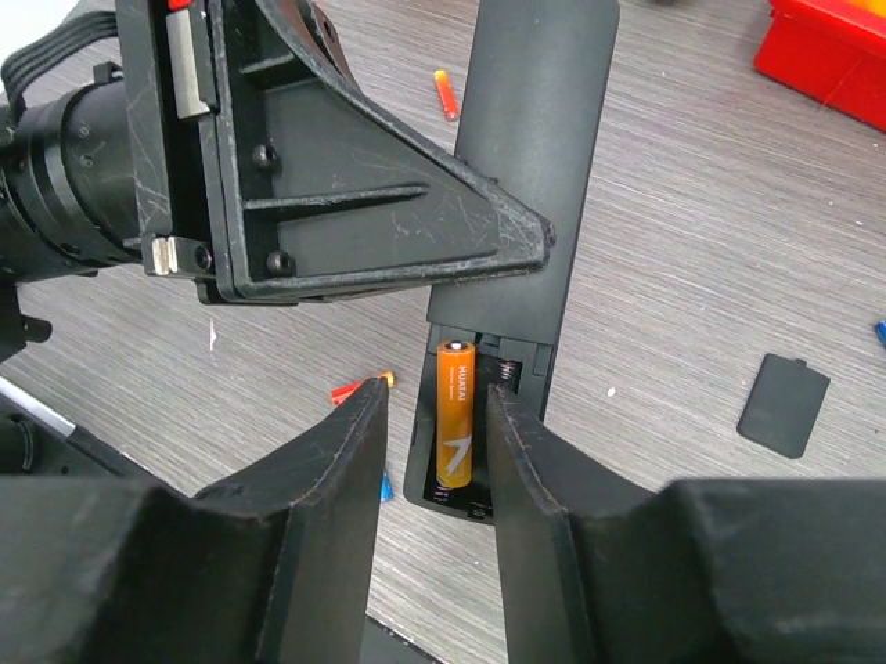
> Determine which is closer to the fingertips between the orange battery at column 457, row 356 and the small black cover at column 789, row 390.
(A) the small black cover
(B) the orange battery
B
